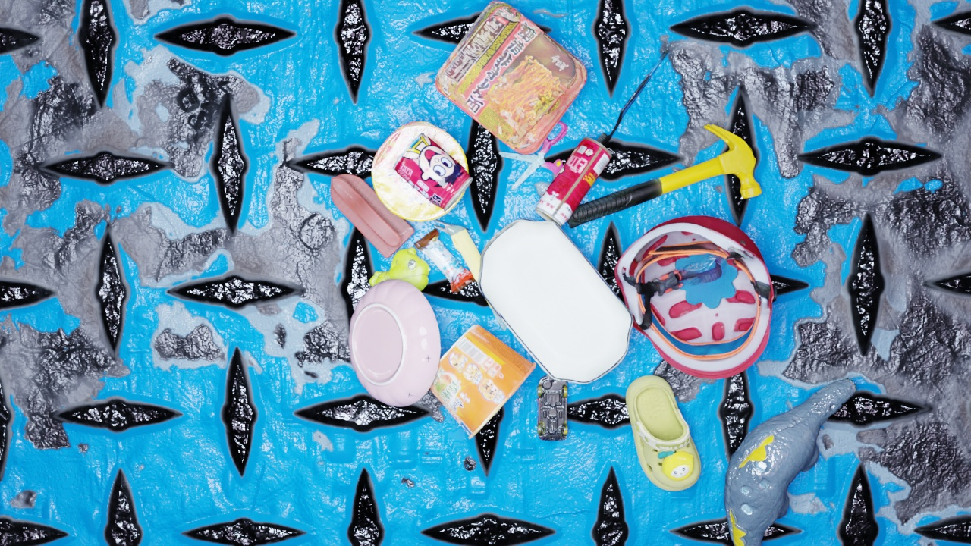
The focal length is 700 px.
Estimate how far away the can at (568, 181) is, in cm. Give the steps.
Edges: (600, 142), (546, 219)
Real span across the view ~ 14.2 cm
Span in pixels = sqrt((600 - 546)**2 + (219 - 142)**2) = 94 px
Depth = focal length * real span / span in pixels = 700 * 14.2 / 94 = 105.7 cm
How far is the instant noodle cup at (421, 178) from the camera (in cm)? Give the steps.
Edges: (372, 178), (471, 178)
Real span across the view ~ 14.9 cm
Span in pixels = 471 - 372 = 99 px
Depth = focal length * real span / span in pixels = 700 * 14.9 / 99 = 105.4 cm
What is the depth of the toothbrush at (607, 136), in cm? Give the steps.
Edges: (667, 53), (599, 142)
Real span across the view ~ 17.3 cm
Span in pixels = sqrt((667 - 599)**2 + (142 - 53)**2) = 112 px
Depth = focal length * real span / span in pixels = 700 * 17.3 / 112 = 108.1 cm
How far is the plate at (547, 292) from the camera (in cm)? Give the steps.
Edges: (497, 232), (611, 369)
Real span across the view ~ 26.9 cm
Span in pixels = sqrt((611 - 497)**2 + (369 - 232)**2) = 178 px
Depth = focal length * real span / span in pixels = 700 * 26.9 / 178 = 105.8 cm
